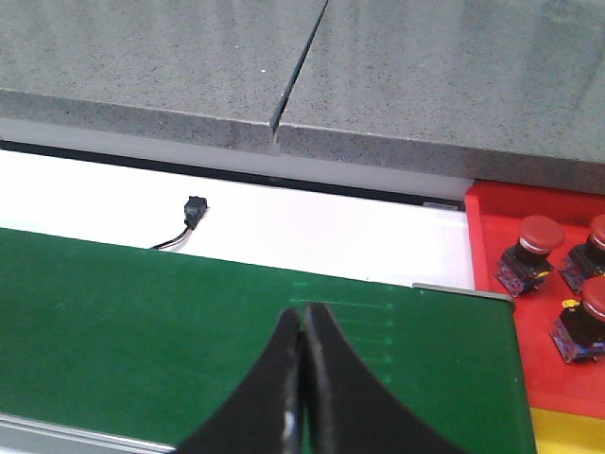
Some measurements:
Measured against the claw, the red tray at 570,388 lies right.
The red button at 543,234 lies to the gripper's right.
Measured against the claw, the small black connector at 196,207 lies left.
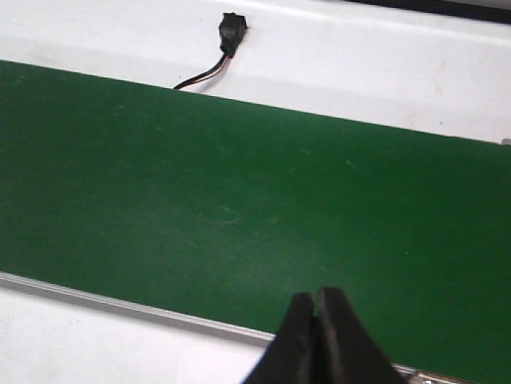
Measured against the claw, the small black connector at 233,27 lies left.
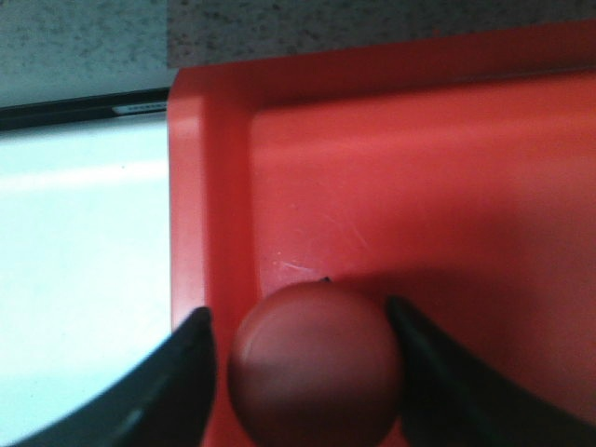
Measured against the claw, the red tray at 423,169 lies right.
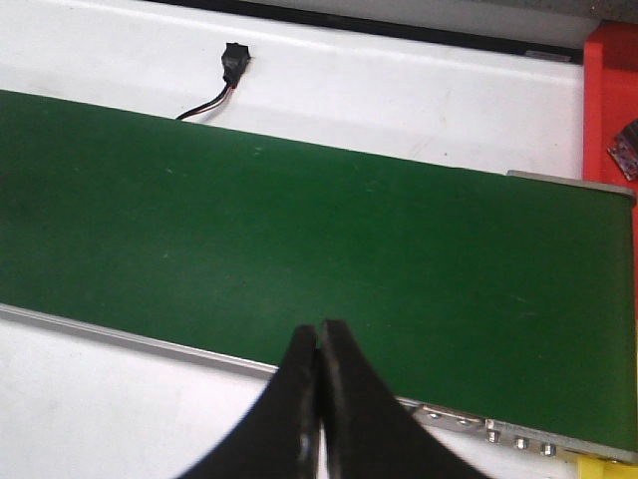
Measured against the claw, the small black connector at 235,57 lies left.
